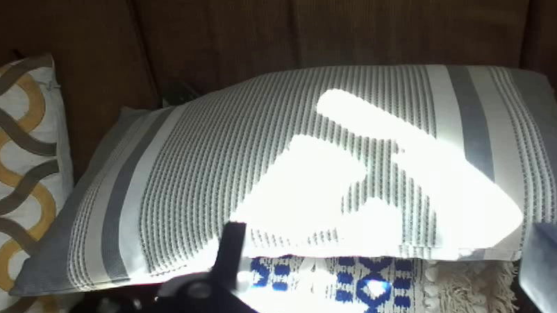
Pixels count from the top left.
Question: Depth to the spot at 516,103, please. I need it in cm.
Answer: 53.4 cm

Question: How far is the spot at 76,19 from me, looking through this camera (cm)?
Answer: 75.5 cm

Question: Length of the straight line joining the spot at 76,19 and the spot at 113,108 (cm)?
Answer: 13.6 cm

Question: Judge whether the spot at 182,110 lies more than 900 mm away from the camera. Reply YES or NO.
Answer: NO

